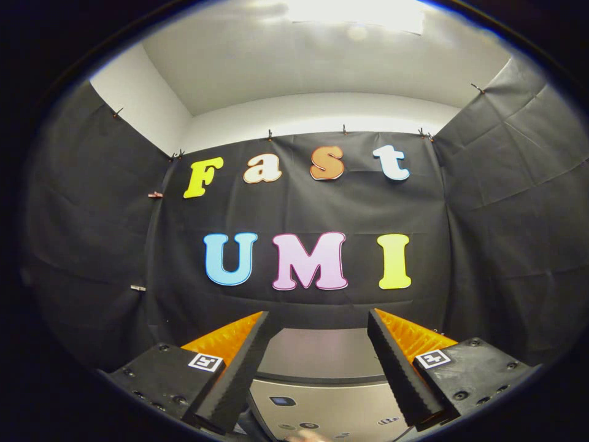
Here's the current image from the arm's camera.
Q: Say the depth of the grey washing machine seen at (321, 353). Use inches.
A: It's 13.1 in away.
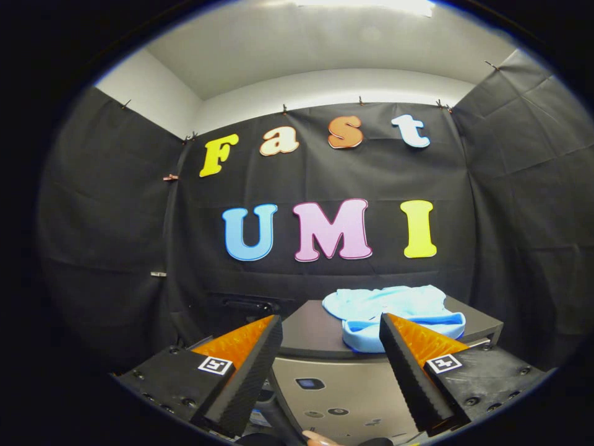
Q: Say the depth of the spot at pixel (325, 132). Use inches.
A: It's 41.1 in away.
